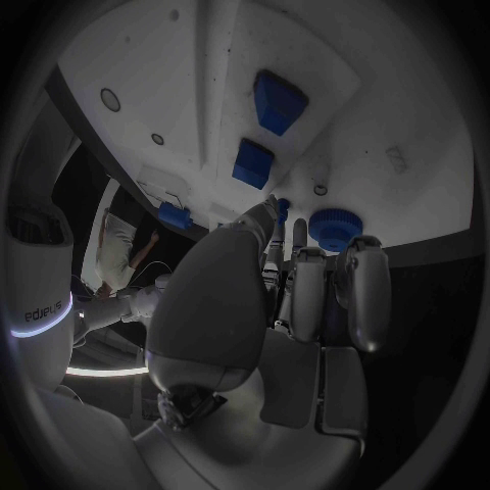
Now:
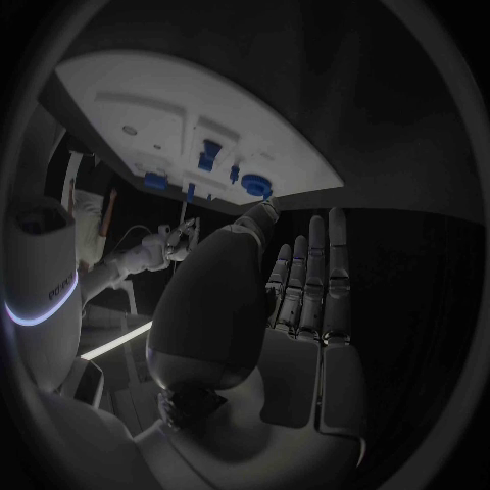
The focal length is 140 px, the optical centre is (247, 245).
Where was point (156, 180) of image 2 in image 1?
[173, 214]
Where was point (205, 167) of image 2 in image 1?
[252, 176]
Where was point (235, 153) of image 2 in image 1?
[321, 150]
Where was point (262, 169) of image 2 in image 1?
[361, 198]
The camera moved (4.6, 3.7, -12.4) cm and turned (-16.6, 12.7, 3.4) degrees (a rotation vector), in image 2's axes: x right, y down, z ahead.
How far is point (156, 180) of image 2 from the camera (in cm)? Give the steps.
In image 1: (173, 214)
Lens distortion: too large to triangulate
Depth by eye ≈ 31.5 cm
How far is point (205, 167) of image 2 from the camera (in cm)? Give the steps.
In image 1: (252, 176)
Lens distortion: too large to triangulate
Depth by eye ≈ 19.2 cm
